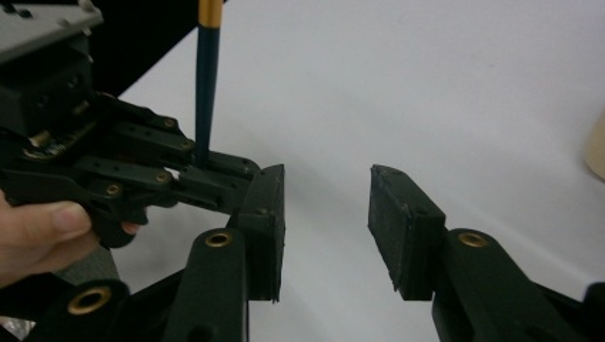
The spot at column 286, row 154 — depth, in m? 0.281
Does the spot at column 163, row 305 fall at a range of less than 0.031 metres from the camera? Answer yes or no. no
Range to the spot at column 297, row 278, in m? 0.219
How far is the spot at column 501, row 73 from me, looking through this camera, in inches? 9.4
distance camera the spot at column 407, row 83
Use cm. 26.9
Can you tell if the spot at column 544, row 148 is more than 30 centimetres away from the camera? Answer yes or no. no
